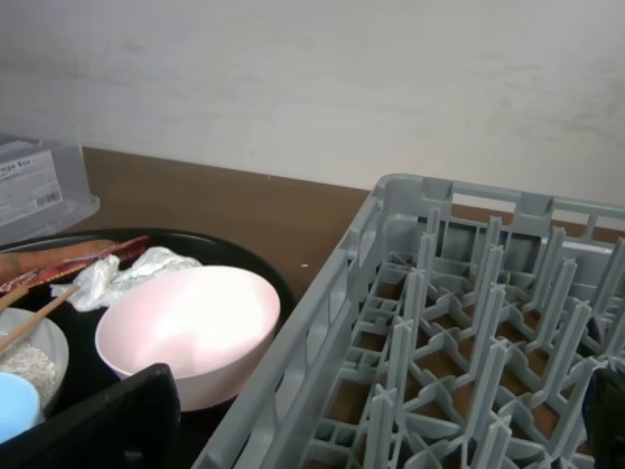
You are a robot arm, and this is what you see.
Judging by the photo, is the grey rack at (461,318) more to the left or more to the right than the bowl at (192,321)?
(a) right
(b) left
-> (a) right
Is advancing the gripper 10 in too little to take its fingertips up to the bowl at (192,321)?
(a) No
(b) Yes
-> (a) No
